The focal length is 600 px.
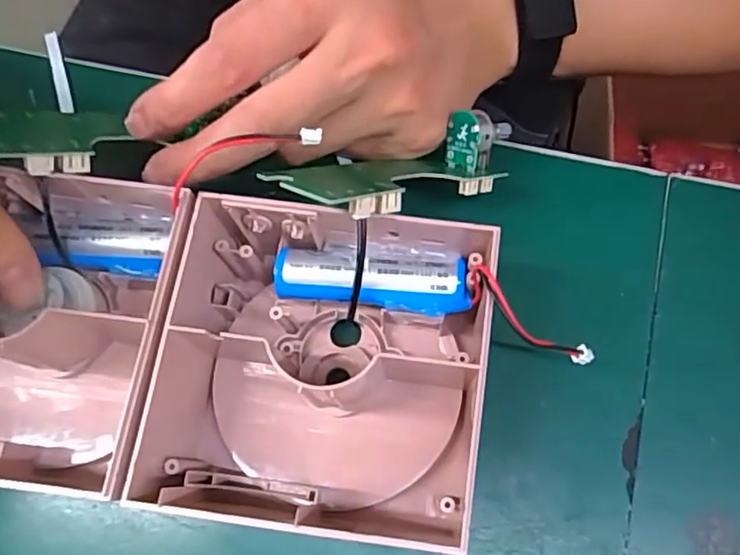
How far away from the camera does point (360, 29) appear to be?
0.21m

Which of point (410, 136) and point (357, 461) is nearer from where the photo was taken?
point (357, 461)

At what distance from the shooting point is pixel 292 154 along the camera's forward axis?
0.769 ft

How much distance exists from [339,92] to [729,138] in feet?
3.28

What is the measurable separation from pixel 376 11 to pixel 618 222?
139 mm

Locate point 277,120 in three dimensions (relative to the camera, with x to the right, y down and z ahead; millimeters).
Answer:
(-31, -53, 211)

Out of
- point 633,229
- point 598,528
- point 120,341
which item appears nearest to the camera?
point 598,528

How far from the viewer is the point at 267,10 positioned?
20.5 centimetres

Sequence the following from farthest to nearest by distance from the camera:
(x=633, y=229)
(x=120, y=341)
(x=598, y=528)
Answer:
(x=633, y=229) > (x=120, y=341) > (x=598, y=528)

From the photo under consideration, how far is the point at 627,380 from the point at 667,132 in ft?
2.91

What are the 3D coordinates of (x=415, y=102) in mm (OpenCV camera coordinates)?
(17, -63, 222)

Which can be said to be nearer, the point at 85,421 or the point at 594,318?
the point at 85,421

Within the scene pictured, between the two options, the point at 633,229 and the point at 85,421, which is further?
the point at 633,229

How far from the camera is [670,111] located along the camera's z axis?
3.215 feet

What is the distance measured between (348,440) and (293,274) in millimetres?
61

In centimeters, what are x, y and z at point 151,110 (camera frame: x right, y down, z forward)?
(-7.7, -5.9, 22.3)

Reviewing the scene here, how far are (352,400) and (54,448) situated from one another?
10.7 cm

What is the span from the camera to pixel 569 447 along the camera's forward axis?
217 mm

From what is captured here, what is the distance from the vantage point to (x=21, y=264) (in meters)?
0.20

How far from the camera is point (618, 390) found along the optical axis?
0.22 metres

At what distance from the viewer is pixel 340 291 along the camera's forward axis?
0.21 metres

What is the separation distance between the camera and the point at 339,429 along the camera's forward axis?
21.2cm
